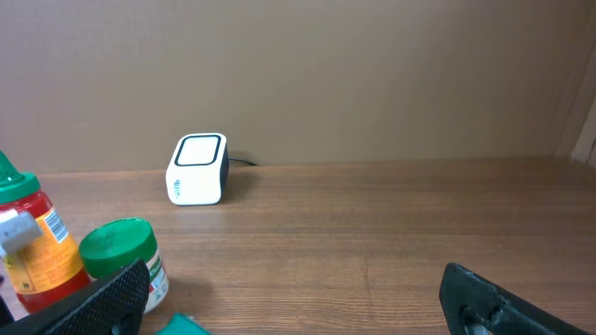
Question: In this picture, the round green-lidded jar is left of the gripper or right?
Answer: Left

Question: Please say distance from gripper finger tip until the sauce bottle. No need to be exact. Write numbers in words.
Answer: Two hundred ninety-eight millimetres

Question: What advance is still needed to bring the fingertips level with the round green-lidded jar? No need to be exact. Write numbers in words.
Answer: One hundred fifty-nine millimetres

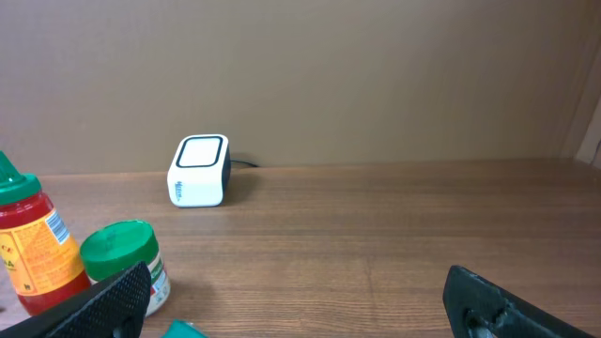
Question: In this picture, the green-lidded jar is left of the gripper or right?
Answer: Left

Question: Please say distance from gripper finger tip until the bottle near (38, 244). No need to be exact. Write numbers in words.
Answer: Two hundred ninety-three millimetres

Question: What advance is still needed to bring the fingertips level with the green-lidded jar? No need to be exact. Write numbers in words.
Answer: One hundred fifty-nine millimetres

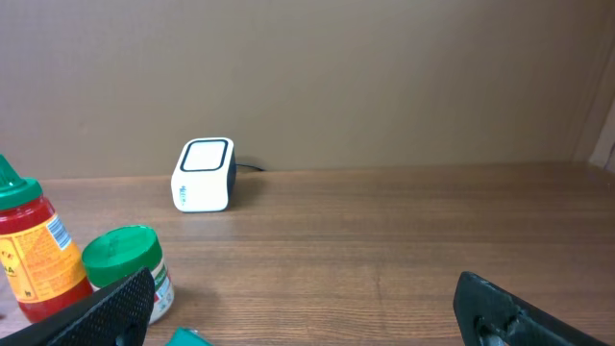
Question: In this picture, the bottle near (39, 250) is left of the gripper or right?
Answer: Left

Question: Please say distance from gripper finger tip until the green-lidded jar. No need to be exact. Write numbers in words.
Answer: Two hundred fifty-eight millimetres

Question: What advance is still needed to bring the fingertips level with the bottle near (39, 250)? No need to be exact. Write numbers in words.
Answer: One hundred forty-four millimetres

